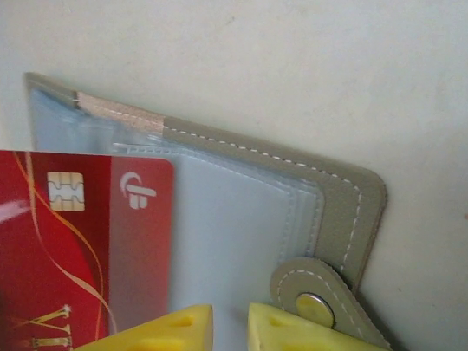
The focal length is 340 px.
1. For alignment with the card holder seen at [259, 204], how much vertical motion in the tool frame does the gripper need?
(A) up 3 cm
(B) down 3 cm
A
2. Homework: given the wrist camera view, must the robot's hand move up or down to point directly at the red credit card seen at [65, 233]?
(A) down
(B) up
B
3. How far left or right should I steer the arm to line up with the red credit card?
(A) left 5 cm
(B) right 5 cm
A
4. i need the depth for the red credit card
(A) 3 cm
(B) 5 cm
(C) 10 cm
C
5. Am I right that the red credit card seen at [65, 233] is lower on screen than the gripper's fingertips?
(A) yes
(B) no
B
